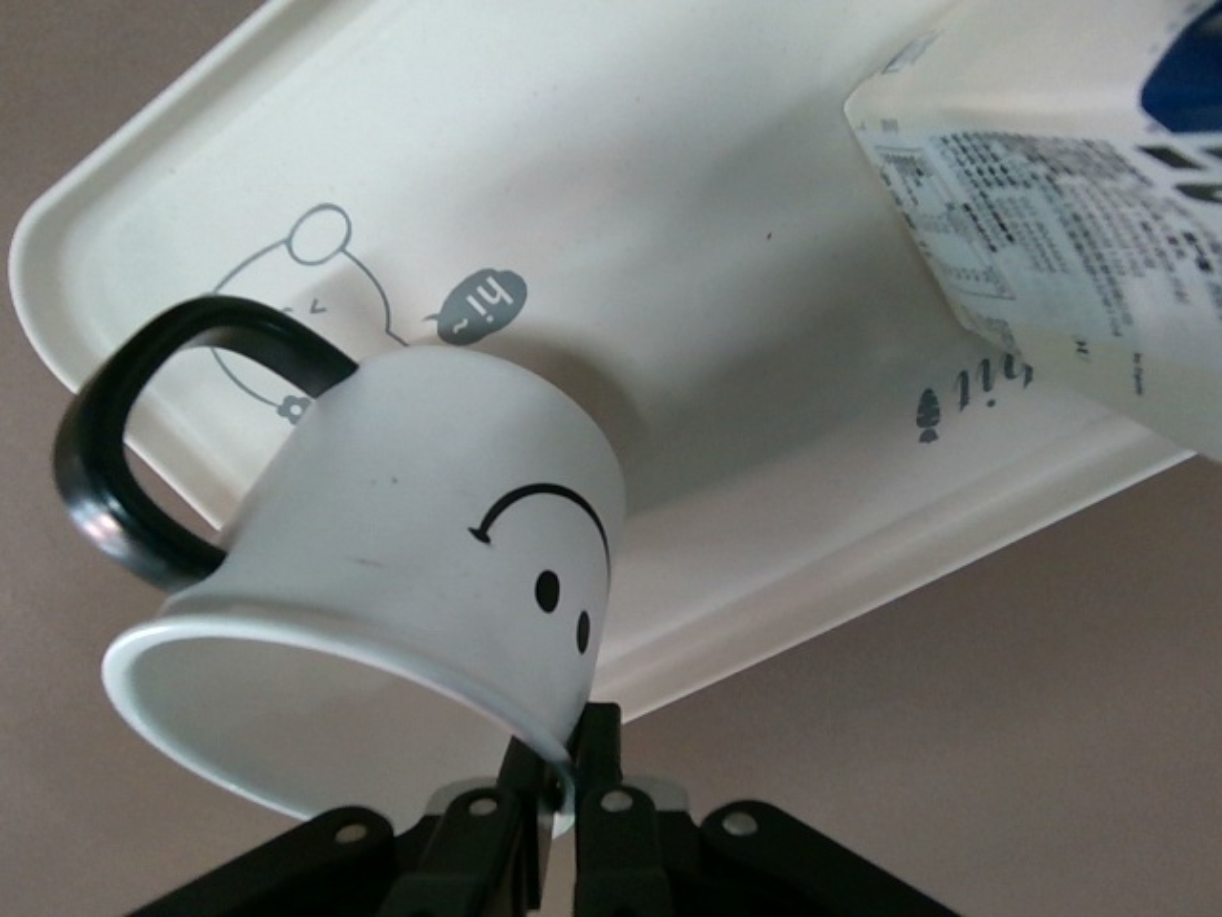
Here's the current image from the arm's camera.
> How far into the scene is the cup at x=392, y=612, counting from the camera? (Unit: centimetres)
11.7
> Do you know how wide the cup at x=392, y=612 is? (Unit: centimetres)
9.4
